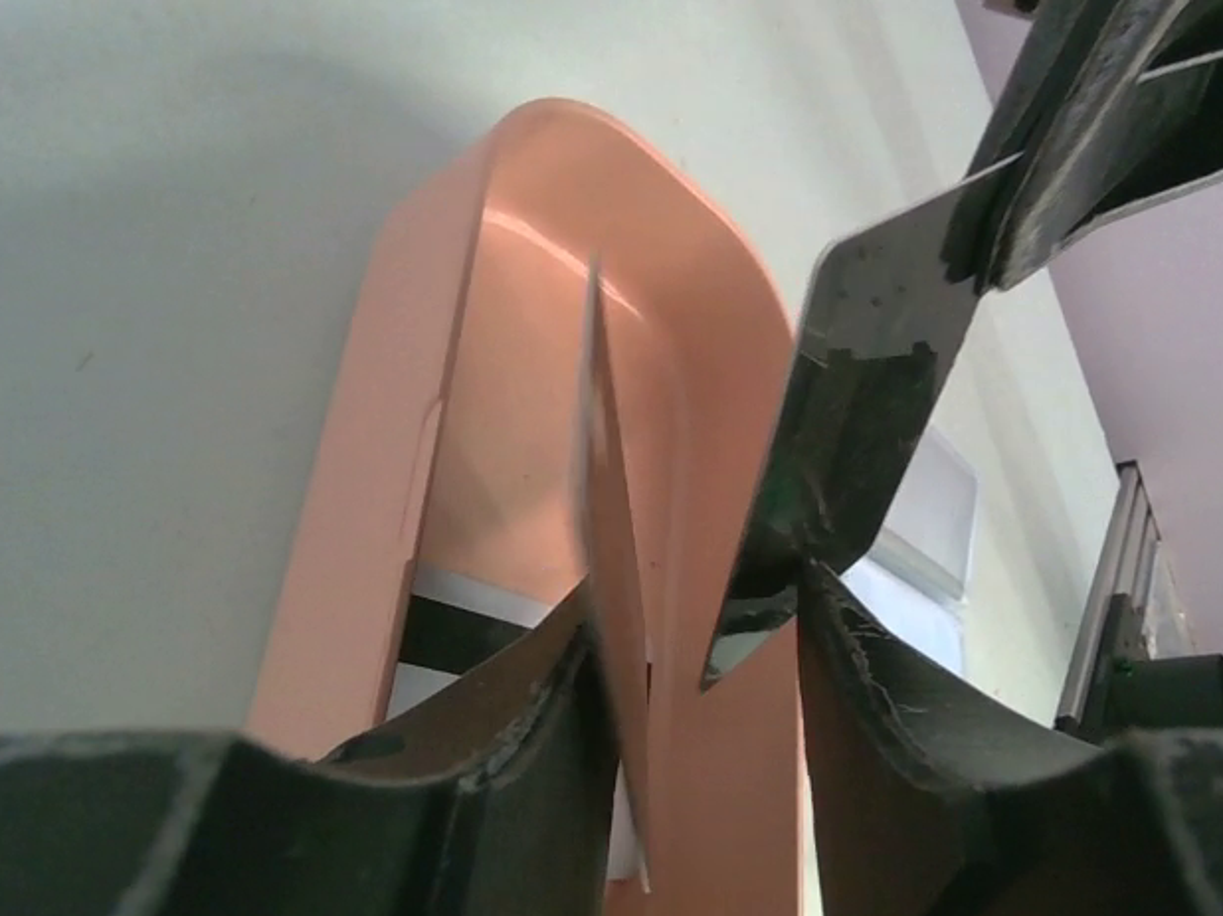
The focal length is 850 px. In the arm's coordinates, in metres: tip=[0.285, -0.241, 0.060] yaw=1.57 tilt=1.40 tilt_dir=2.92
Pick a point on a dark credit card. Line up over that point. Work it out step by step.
Dark credit card: at (867, 396)
Going straight down, the gripper lands at: (712, 579)
Offset right in the picture ≈ -0.017 m (measured in the arm's xy plane; from this camera angle, the point appears right of the landing spot)
Offset up in the picture ≈ 0.015 m
Picture right, in the arm's axes = (cos(yaw), sin(yaw)) = (cos(1.57), sin(1.57)) = (0.001, 1.000)
Picture up, in the arm's axes = (-sin(yaw), cos(yaw)) = (-1.000, 0.001)
Move = offset right × picture right + offset up × picture up = -0.017 × (0.001, 1.000) + 0.015 × (-1.000, 0.001) = (-0.015, -0.017) m
Goal = tip + move = (0.285, -0.241) + (-0.015, -0.017) = (0.270, -0.258) m
Distance to move = √((-0.015)² + (-0.017)²) = 0.023 m
Lined up before moving (within 0.02 m)? 0.023 ≥ 0.02, so no
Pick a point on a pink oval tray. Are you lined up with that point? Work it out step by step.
Pink oval tray: at (531, 198)
Going straight down, the gripper lands at: (712, 579)
Offset right in the picture ≈ -0.019 m
Offset up in the picture ≈ 0.095 m
Picture right, in the arm's axes = (cos(yaw), sin(yaw)) = (cos(1.57), sin(1.57)) = (0.001, 1.000)
Picture up, in the arm's axes = (-sin(yaw), cos(yaw)) = (-1.000, 0.001)
Move = offset right × picture right + offset up × picture up = -0.019 × (0.001, 1.000) + 0.095 × (-1.000, 0.001) = (-0.095, -0.019) m
Goal = tip + move = (0.285, -0.241) + (-0.095, -0.019) = (0.190, -0.260) m
Distance to move = √((-0.095)² + (-0.019)²) = 0.097 m
Lined up (within 0.02 m)? 0.097 ≥ 0.02, so no
